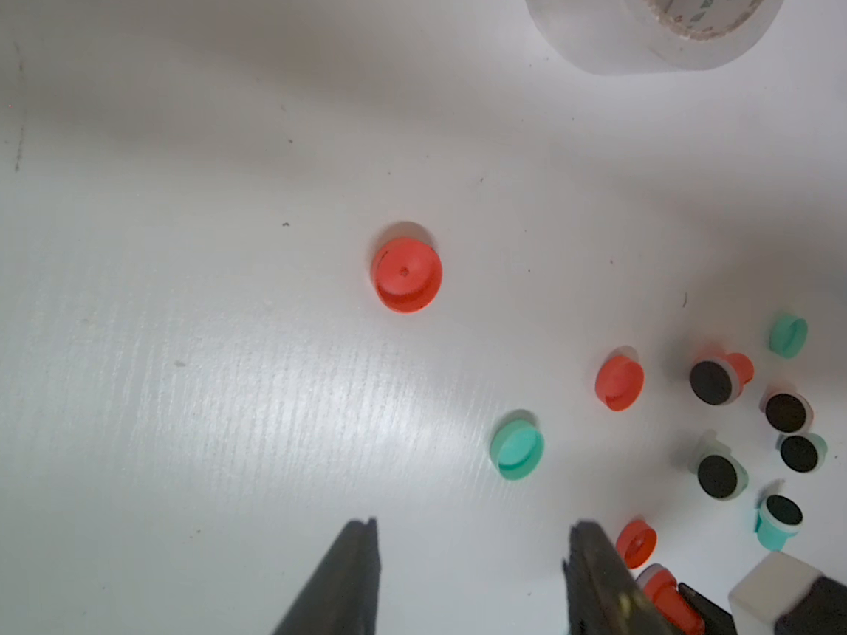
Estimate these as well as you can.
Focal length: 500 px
**Question:** Is the red cap at (x=638, y=544) to the gripper's left or to its right? Tell me briefly.
**Answer:** In this image, the red cap at (x=638, y=544) sits on the gripper's right.

**Question:** What's the approach distance from the fingertips to the red cap at (x=638, y=544)? A rough figure will do. Tell me briefly.
**Answer:** The axial distance from the jaws to the red cap at (x=638, y=544) is 14 centimeters.

